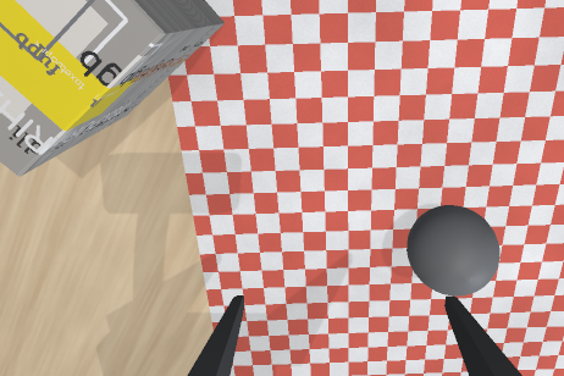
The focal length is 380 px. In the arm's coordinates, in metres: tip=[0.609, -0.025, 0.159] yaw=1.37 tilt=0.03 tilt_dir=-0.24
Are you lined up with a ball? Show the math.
Ball: pixel (453, 250)
Spot straight below the gripper: (335, 196)
Gap right in the picture ~ 0.049 m
Gap up in the picture ~ -0.006 m
Picture right, in the arm's axes = (cos(yaw), sin(yaw)) = (cos(1.37), sin(1.37)) = (0.199, 0.980)
Picture up, in the arm's axes = (-sin(yaw), cos(yaw)) = (-0.980, 0.199)
Move = gap right * picture right + gap up * picture up = 0.049 * (0.199, 0.980) + (-0.006) * (-0.980, 0.199) = (0.016, 0.047) m
New position = tip + move = (0.609, -0.025) + (0.016, 0.047) = (0.625, 0.022) m
Distance to move = sqrt(0.016**2 + 0.047**2) = 0.050 m
Lined up (within 0.02 m)? 0.050 >= 0.02, so no
